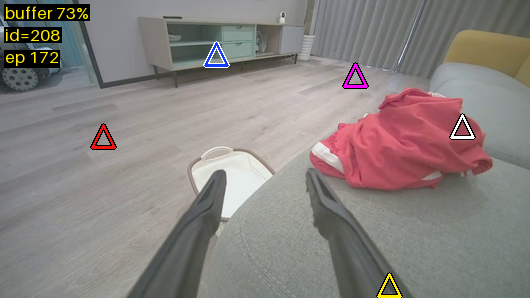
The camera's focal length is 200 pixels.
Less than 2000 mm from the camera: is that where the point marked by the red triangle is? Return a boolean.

True

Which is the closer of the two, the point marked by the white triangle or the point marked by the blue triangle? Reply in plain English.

Of the point marked by the white triangle and the point marked by the blue triangle, the one in front from the camera's view is the point marked by the white triangle.

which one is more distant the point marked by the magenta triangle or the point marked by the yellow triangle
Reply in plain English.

Checking the point marked by the magenta triangle against the point marked by the yellow triangle, the farther from the camera turns out to be the point marked by the magenta triangle.

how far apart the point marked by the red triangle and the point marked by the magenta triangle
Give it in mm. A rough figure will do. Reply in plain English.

The distance of the point marked by the red triangle from the point marked by the magenta triangle is about 2777 mm.

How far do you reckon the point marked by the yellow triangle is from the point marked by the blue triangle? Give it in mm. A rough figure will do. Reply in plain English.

Straight-line distance, the point marked by the yellow triangle to the point marked by the blue triangle: 2269 mm.

